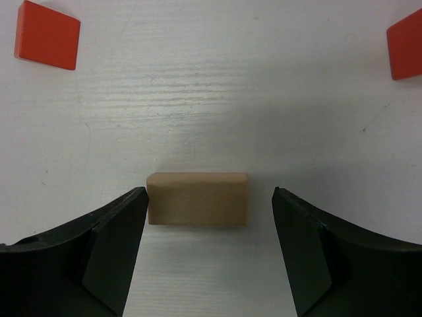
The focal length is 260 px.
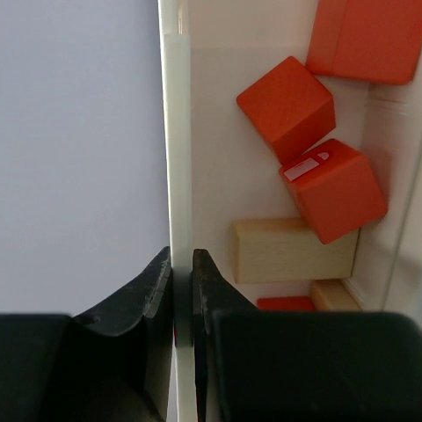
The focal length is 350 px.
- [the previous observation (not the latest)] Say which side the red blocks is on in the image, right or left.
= left
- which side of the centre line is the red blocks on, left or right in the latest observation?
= right
